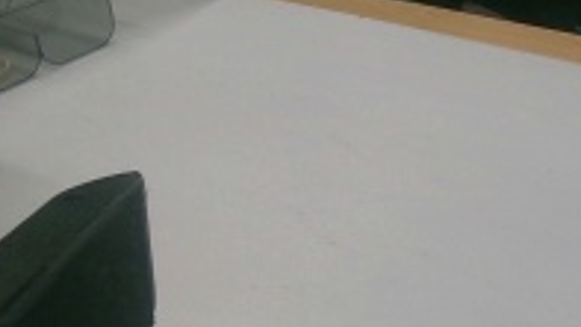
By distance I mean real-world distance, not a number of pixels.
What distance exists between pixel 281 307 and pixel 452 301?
6.4 centimetres

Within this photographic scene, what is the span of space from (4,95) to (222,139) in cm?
15.4

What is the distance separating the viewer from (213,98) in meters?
0.389

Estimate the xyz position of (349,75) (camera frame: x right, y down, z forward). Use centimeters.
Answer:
(3.8, -5.6, 40.7)

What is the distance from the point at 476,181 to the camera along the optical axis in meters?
0.300

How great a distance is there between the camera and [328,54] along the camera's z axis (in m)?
0.436

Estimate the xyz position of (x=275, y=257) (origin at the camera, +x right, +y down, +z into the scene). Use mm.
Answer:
(-5, 38, 263)

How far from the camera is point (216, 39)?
0.469 meters

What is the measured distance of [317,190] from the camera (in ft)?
0.989

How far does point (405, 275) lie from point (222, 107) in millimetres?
172

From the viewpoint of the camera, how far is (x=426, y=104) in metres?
0.368

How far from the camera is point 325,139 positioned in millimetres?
339

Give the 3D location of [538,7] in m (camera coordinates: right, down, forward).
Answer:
(0.732, -0.461, 1.829)

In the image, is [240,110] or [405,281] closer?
[405,281]

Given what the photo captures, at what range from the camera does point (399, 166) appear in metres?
0.313

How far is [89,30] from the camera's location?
1.485ft

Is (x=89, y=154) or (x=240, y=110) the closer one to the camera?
(x=89, y=154)

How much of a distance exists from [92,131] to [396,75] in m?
0.184

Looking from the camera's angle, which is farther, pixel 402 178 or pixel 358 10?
pixel 358 10

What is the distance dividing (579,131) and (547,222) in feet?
0.292

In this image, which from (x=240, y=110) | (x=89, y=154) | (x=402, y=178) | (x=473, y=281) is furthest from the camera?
(x=240, y=110)

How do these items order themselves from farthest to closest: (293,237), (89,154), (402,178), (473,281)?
(89,154), (402,178), (293,237), (473,281)

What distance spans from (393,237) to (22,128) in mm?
222
